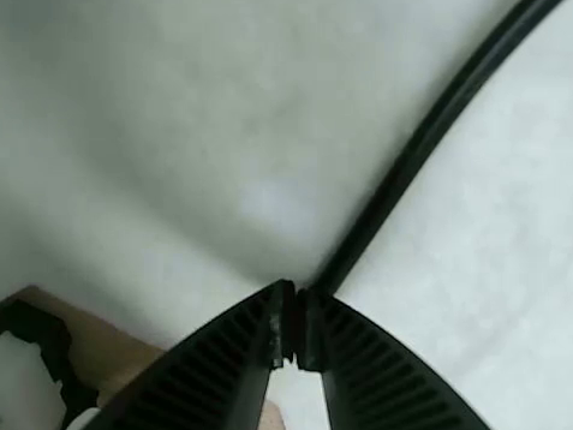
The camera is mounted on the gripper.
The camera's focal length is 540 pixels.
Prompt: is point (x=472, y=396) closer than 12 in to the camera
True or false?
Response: true

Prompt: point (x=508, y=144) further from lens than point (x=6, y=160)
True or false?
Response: false

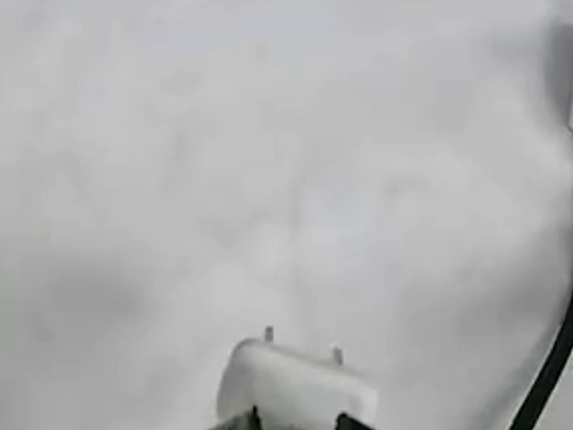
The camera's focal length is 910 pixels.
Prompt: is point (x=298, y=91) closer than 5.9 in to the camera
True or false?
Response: false

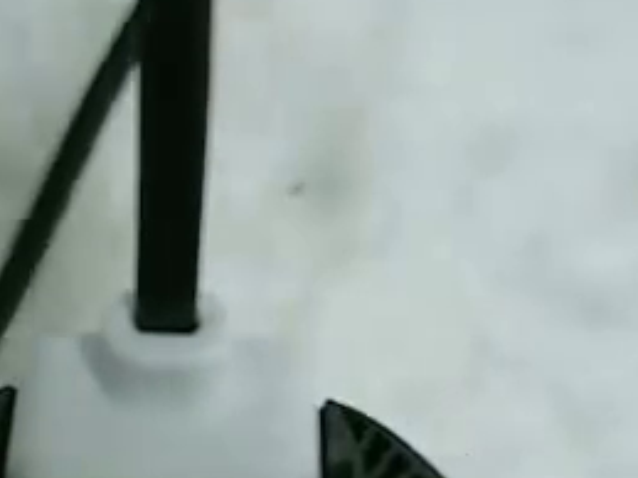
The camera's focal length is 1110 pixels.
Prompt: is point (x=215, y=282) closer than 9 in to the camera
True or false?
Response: true

